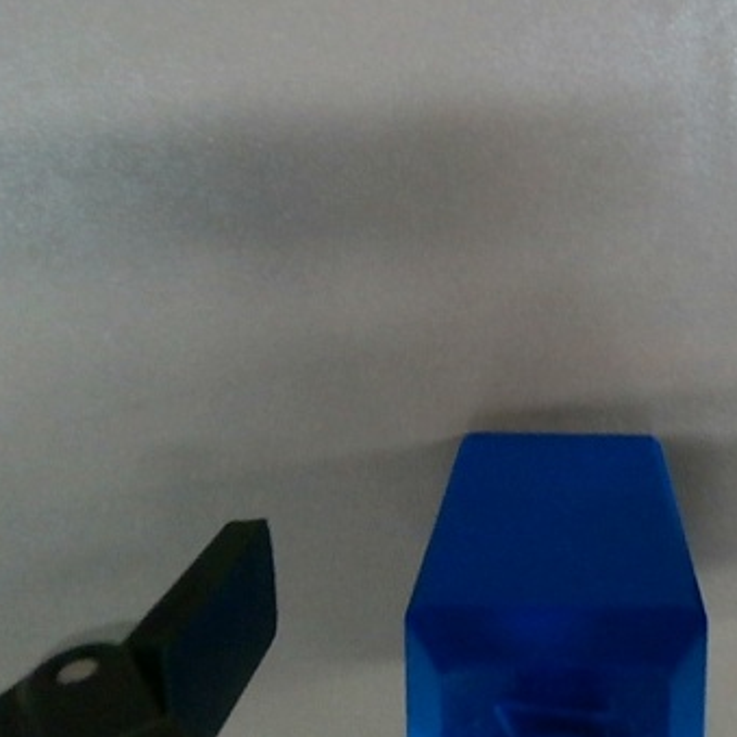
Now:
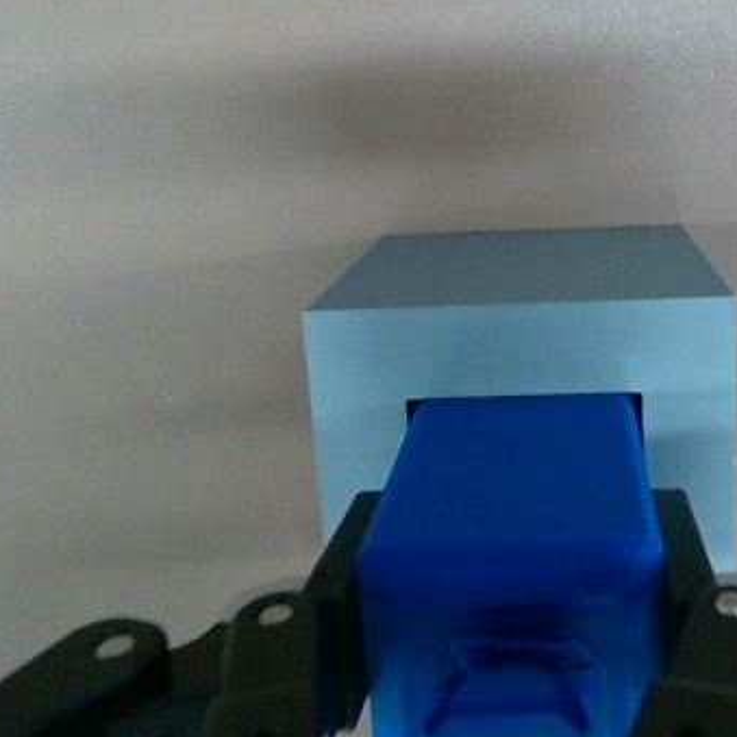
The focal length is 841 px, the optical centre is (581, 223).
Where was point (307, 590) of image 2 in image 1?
on the gripper
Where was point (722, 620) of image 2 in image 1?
on the gripper
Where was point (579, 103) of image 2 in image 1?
out of view
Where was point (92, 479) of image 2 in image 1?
out of view
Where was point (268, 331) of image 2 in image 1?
out of view
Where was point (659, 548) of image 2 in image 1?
on the gripper
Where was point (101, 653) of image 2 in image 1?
on the gripper
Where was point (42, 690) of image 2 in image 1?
on the gripper
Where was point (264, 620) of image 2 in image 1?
on the gripper
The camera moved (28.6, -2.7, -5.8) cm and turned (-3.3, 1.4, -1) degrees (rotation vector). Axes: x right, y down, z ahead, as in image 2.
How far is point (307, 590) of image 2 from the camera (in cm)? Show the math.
In image 1: it moves with the camera, so can't triangulate
Depth: about 11.6 cm
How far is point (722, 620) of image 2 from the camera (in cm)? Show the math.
In image 1: it moves with the camera, so can't triangulate
Depth: about 10.2 cm
